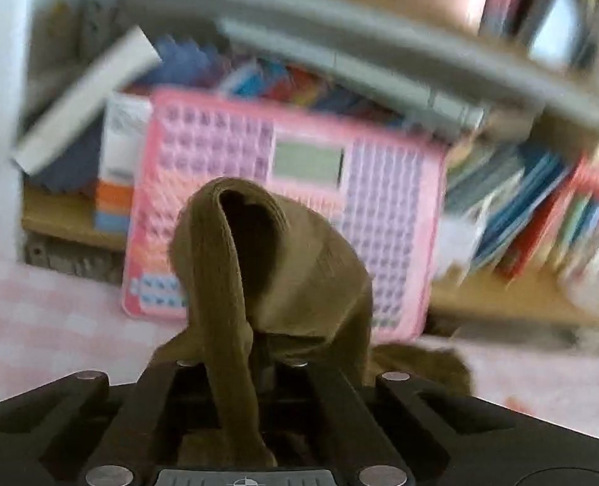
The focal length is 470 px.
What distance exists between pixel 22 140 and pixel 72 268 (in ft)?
0.45

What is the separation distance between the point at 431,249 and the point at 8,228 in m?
0.45

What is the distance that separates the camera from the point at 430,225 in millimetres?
492

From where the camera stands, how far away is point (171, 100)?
0.41m

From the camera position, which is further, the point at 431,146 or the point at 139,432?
the point at 431,146

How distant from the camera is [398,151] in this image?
47.7 centimetres

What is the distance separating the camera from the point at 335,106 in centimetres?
46.7

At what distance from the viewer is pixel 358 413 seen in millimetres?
81

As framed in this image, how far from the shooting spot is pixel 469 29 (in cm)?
38.9

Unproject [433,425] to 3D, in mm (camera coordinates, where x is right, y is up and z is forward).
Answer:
(24, -32, 76)

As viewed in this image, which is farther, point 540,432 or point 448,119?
point 448,119

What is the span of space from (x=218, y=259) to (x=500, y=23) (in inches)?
17.12

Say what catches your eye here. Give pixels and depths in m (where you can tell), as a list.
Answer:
- pink toy keyboard (308, 163): 0.450 m
- brown garment (278, 272)
- bookshelf (371, 10): 0.375 m

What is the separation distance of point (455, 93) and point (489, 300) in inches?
9.72

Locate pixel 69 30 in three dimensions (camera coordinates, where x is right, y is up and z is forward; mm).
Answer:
(-272, 257, 473)

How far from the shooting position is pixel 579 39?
15.80 inches

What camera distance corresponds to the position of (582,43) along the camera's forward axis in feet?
1.33

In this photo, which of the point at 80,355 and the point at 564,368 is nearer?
the point at 80,355
